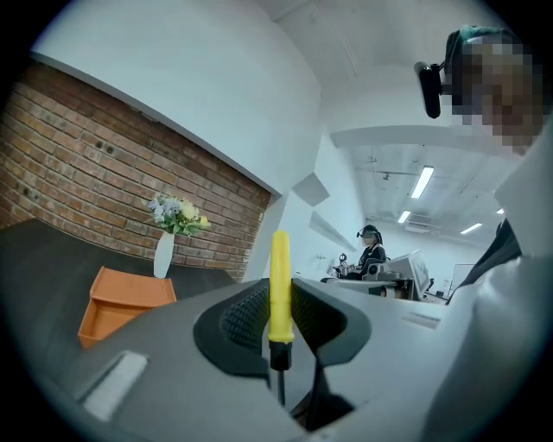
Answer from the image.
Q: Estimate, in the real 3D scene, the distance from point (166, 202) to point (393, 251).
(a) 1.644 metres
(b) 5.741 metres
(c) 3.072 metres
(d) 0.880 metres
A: b
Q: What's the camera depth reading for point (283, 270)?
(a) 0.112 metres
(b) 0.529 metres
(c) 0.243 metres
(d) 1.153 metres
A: a
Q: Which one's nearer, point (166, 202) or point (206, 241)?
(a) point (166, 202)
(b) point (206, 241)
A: a
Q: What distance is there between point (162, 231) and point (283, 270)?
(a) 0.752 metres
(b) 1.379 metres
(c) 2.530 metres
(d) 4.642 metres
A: a
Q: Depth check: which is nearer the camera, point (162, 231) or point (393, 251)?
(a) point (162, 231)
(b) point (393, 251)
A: a
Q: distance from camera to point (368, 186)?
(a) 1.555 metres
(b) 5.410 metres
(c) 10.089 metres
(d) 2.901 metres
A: d
